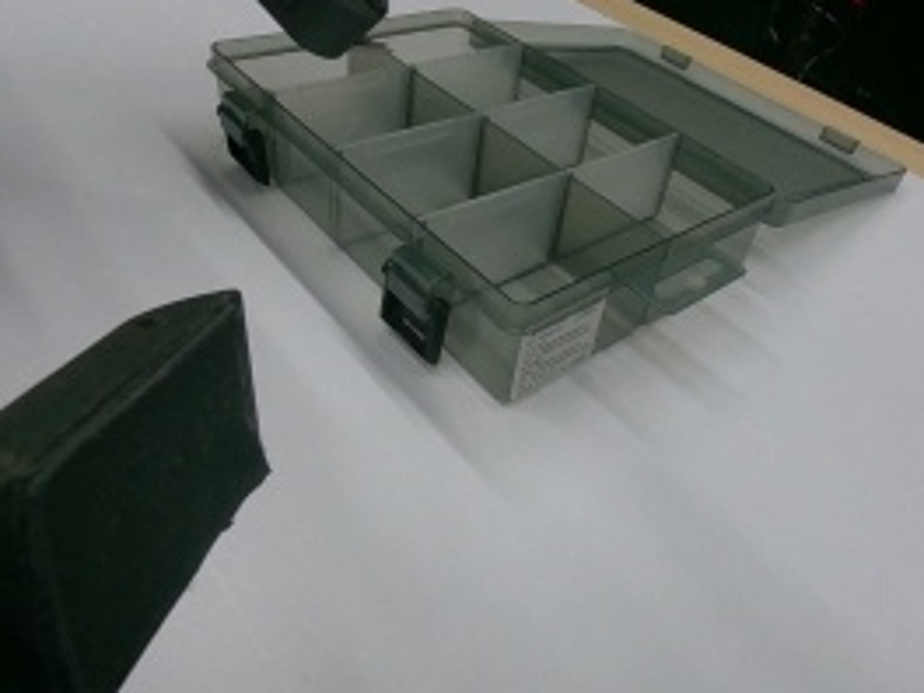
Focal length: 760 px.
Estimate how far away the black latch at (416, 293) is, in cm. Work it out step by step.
Real size ≈ 3.1 cm
Edges: (416, 253), (416, 351)
Size in pixels = 351 − 253 = 98 px
Distance from the camera = focal length × real size / size in pixels = 760 × 3.1 / 98 = 24.0 cm
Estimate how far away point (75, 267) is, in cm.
25.2
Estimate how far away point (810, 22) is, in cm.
187.9
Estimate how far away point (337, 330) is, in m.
0.247
